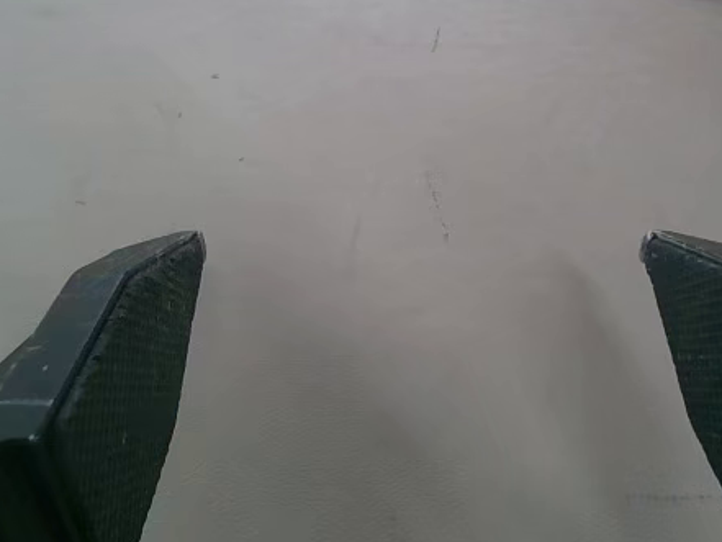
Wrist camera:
depth check: pixel 336,490 vs pixel 56,15, which is farther Pixel 56,15
distance from camera to pixel 315,112? A rough figure will do. Say it as you would aloud. One hundred thirty-nine millimetres
I want to know how far pixel 212,154 is from pixel 315,112. A rough figure will do. Say it as you would aloud. Twenty-four millimetres
If I drew a straight line from pixel 56,15 to pixel 336,490, how long would it be? A rough figure will do. Say it as you would aloud. One hundred thirty millimetres
